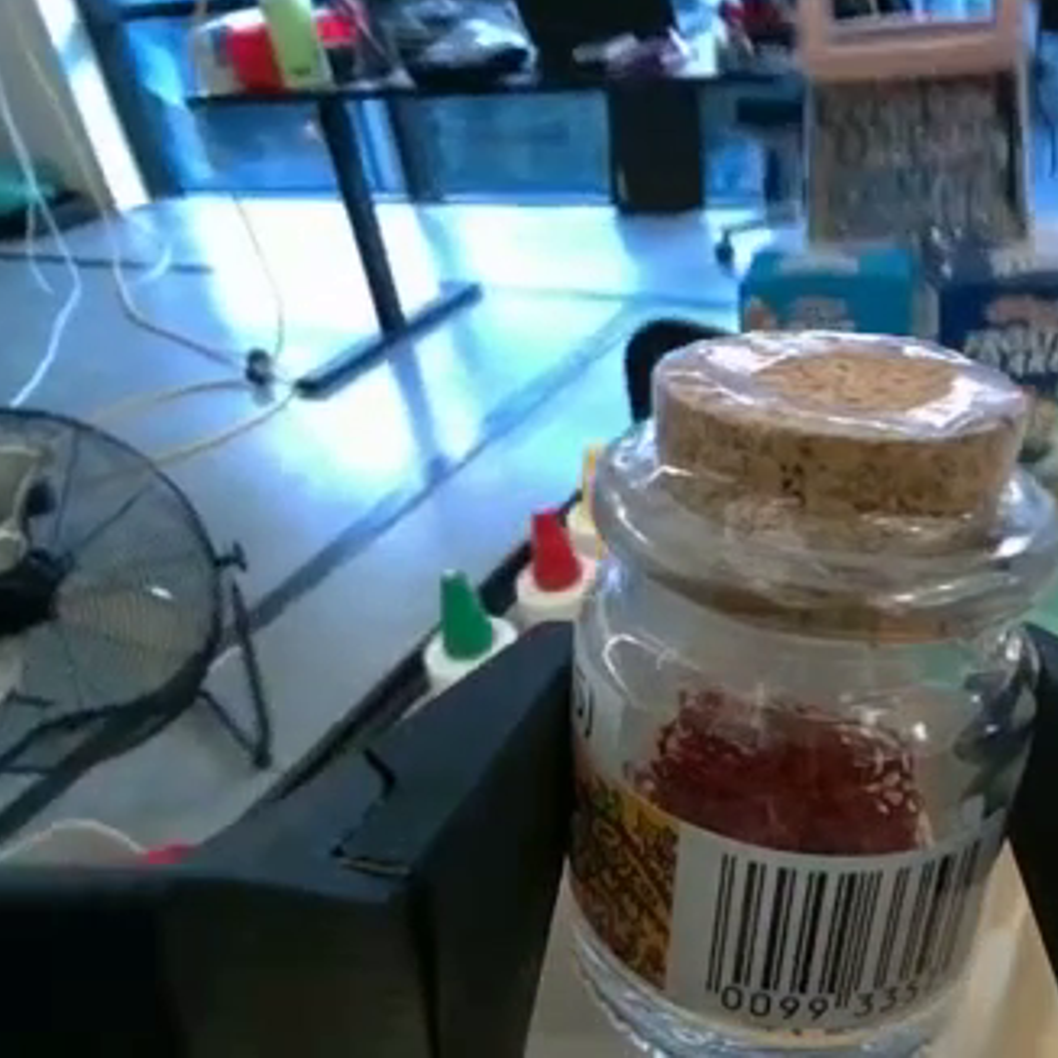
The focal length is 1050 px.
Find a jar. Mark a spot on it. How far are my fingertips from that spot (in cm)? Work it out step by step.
Where the fingertips would meet: at (779, 669), depth ≈ 11.0 cm
Jar: at (807, 671), depth ≈ 7.9 cm
Forward = object depth - fingertip depth = 7.9 - 11.0 = -3.1 cm
Right of the fingertips ≈ -0.1 cm
Down from the fingertips ≈ -0.5 cm
Straight-line distance = √(forward² + right² + down²) = √((-3.1)² + (-0.1)² + (-0.5)²) = 3.1 cm
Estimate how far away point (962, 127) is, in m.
0.536
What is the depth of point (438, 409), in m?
2.669
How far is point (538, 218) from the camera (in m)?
3.986
